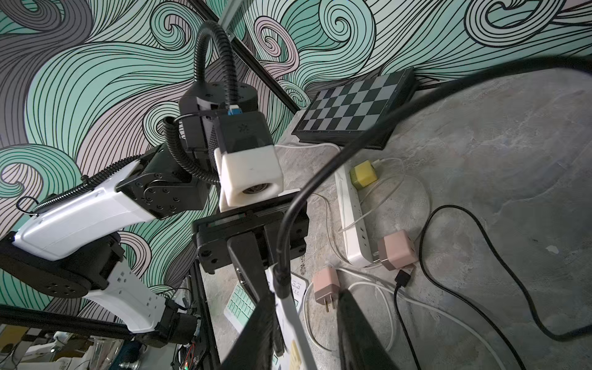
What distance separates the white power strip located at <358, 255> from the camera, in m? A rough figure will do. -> Approximately 0.31 meters
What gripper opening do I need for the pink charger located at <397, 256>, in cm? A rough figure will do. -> Approximately 5 centimeters
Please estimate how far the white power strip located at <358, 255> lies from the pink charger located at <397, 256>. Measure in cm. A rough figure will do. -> Approximately 5 centimeters
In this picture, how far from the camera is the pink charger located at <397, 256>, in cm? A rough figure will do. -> Approximately 29 centimeters
